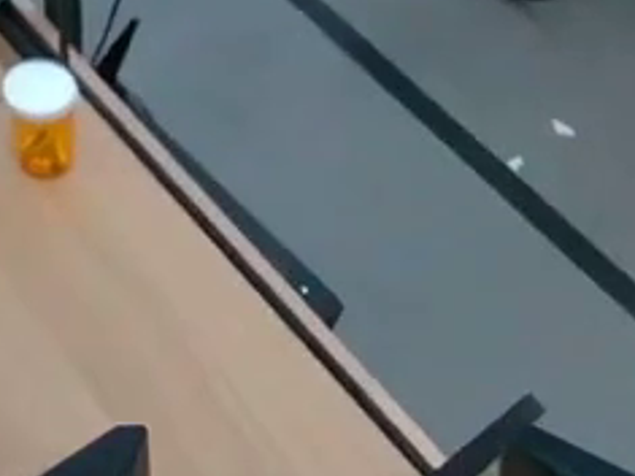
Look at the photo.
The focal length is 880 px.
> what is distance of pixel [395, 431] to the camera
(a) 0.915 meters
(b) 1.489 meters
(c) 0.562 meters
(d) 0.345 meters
c
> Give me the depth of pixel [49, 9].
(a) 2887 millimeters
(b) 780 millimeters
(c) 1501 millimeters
b
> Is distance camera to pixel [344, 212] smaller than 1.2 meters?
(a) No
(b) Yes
a
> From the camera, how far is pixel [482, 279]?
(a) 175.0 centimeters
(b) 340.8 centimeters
a
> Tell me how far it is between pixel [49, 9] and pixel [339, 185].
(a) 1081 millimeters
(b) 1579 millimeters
a
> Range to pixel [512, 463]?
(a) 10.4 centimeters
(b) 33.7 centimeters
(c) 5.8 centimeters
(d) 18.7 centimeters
a
